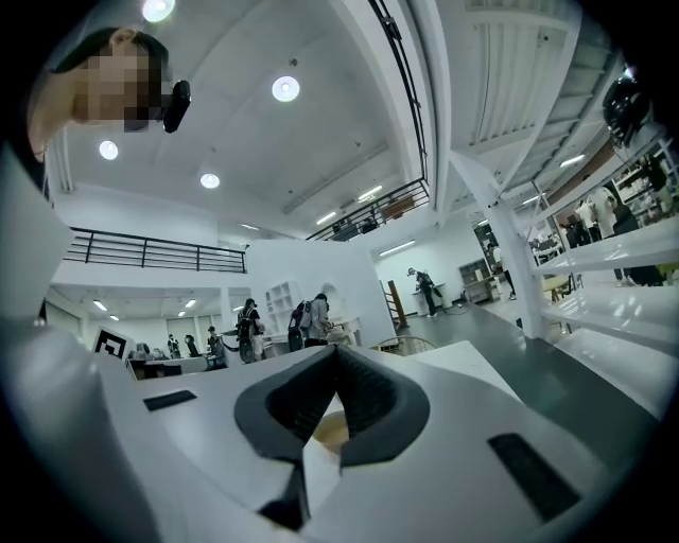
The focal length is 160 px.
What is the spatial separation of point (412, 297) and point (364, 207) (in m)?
3.216

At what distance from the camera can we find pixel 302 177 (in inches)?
228.45

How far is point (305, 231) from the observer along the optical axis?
27.960 feet

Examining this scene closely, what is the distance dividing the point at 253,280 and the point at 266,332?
1.594m

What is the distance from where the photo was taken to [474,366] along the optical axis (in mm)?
353

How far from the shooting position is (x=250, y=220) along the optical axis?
5815 mm

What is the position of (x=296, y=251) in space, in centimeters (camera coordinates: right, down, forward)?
(-105.7, -40.1, 381.6)

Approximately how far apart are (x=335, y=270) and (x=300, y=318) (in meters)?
1.508

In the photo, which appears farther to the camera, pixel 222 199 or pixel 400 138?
pixel 222 199

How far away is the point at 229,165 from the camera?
412.6cm

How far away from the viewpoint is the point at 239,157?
13.137 ft

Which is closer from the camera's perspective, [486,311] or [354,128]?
[486,311]

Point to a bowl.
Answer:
[329, 430]

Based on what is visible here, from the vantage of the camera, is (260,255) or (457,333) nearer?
(457,333)

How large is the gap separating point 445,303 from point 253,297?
18.270 feet

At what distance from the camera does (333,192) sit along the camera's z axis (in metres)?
7.115

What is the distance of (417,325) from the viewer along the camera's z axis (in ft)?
11.725

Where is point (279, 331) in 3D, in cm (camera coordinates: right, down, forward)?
(-148.2, 155.5, 364.9)
